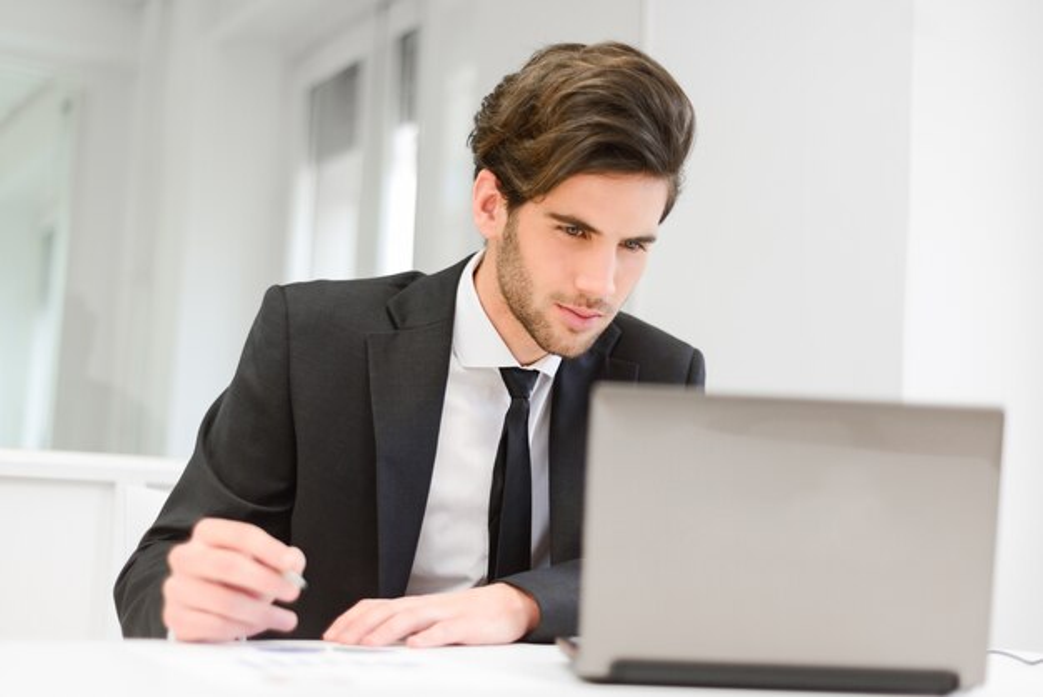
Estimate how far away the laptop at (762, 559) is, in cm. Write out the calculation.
Opposite edges: (583, 540), (997, 540)
True span: about 26.7 cm
Span in the image = 997 - 583 = 414 px
Focal length: about 1390 px
Distance from the camera = focal length * true span / span in the image = 1390 * 26.7 / 414 = 89.6 cm
